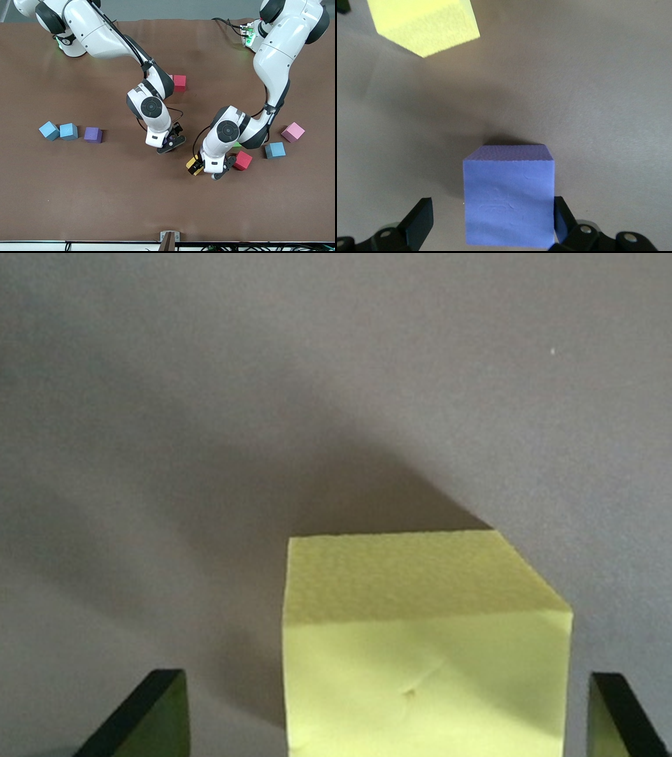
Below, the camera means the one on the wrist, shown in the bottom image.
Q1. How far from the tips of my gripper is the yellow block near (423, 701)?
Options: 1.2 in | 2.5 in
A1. 1.2 in

